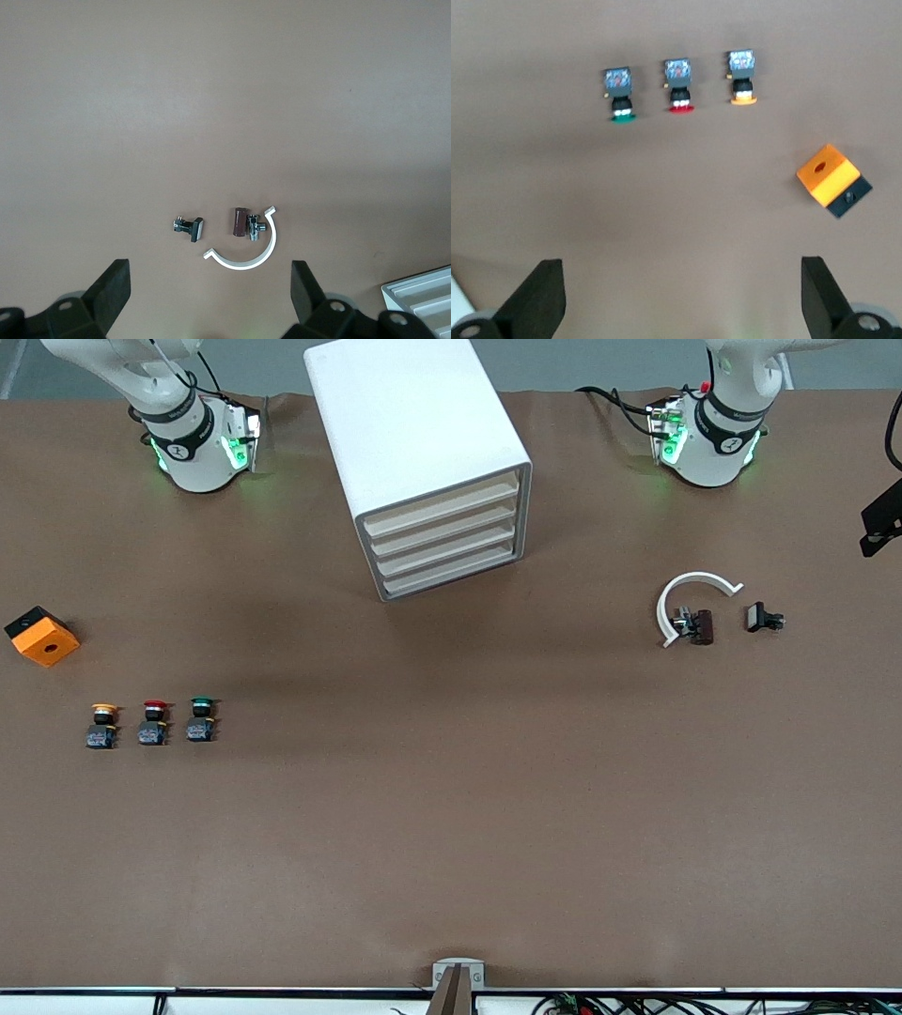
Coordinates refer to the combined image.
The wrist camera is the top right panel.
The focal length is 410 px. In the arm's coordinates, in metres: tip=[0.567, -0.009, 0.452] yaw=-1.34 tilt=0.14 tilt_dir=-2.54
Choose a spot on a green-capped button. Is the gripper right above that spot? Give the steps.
Green-capped button: at (621, 93)
Spot straight below the gripper: (683, 87)
Error right in the picture ≈ -0.087 m
Error up in the picture ≈ -0.005 m
Picture right, in the arm's axes = (cos(yaw), sin(yaw)) = (cos(-1.34), sin(-1.34)) = (0.229, -0.973)
Picture up, in the arm's axes = (-sin(yaw), cos(yaw)) = (0.973, 0.229)
Move = error right × picture right + error up × picture up = -0.087 × (0.229, -0.973) + (-0.005) × (0.973, 0.229) = (-0.025, 0.084) m
Target = tip + move = (0.567, -0.009) + (-0.025, 0.084) = (0.542, 0.075) m
Distance to move = √((-0.025)² + 0.084²) = 0.088 m
Lined up (within 0.02 m)? 0.088 ≥ 0.02, so no
